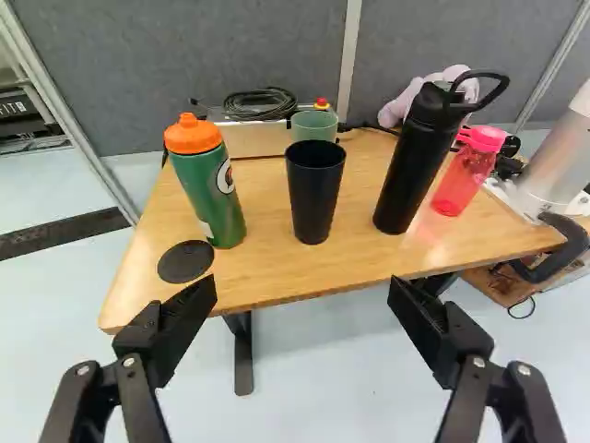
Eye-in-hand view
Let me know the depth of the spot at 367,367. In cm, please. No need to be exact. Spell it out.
ninety centimetres

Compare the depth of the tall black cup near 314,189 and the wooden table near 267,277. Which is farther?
the wooden table

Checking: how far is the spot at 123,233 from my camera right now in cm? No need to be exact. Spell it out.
one hundred forty-one centimetres

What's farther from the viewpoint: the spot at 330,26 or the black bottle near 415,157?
the spot at 330,26

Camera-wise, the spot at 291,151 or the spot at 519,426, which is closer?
the spot at 519,426

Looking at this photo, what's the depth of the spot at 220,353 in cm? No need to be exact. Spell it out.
ninety-three centimetres

